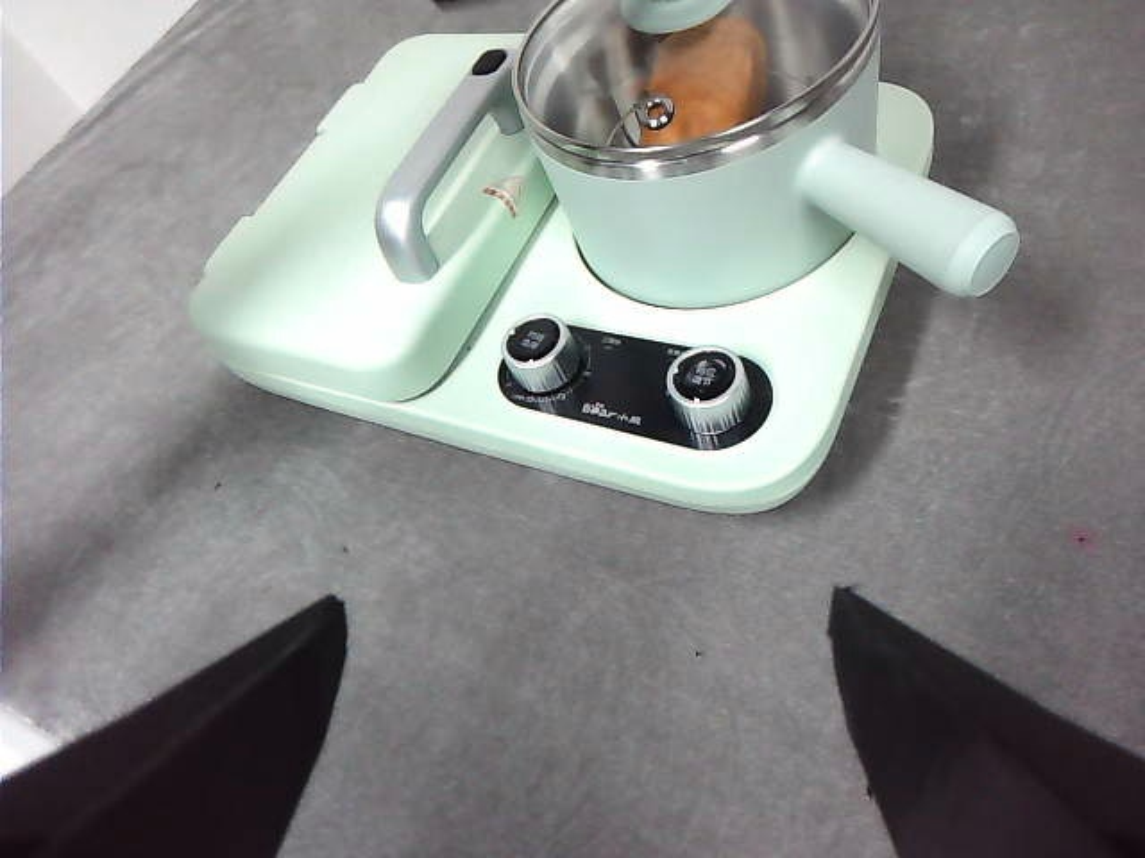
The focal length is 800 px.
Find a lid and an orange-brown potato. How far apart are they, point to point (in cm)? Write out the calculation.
Lid: pixel (634, 88), depth ≈ 35.7 cm
Orange-brown potato: pixel (709, 67), depth ≈ 34.4 cm
Difference in the image plane ≈ 3.1 cm
Depth difference = 35.7 − 34.4 = 1.3 cm
Straight-line distance = √(difference in the image plane² + depth difference²) = √(3.1² + 1.3²) = 3.4 cm
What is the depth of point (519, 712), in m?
0.357
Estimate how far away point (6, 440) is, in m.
0.572
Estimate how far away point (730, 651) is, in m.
0.345
